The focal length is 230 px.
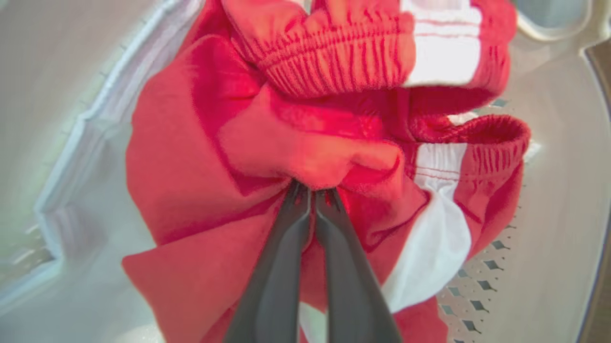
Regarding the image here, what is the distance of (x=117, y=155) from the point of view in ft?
0.315

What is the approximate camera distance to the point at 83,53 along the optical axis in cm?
7.2

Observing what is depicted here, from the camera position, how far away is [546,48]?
3.96 inches

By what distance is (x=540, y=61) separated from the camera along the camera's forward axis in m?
0.106

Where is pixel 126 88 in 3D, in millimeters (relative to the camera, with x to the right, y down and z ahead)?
(-70, -30, 89)

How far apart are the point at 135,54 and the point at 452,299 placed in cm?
21.6

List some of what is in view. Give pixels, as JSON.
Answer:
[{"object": "striped garment", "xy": [201, 143]}]

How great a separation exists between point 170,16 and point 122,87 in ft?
0.112

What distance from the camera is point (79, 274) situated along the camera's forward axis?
95 millimetres

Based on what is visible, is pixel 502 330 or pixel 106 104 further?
pixel 502 330

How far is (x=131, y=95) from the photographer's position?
3.62 inches

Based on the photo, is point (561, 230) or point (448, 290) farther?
point (448, 290)

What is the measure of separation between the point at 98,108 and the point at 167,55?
3.5cm

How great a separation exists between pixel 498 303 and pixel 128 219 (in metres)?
0.202

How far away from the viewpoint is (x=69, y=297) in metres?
0.094

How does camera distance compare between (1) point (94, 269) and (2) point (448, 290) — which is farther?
(2) point (448, 290)

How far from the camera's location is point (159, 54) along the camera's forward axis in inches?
3.73

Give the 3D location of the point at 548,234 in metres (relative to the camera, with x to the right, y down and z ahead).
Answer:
(0.128, 0.037, 0.116)
